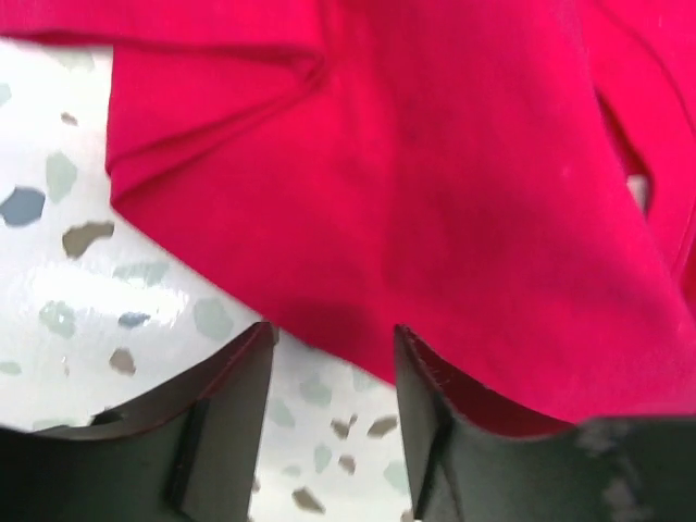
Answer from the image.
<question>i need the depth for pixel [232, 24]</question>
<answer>13.8 cm</answer>
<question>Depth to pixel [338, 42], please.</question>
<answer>15.1 cm</answer>
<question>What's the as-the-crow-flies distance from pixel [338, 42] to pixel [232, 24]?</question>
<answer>3.7 cm</answer>
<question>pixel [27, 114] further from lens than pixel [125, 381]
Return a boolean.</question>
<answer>false</answer>
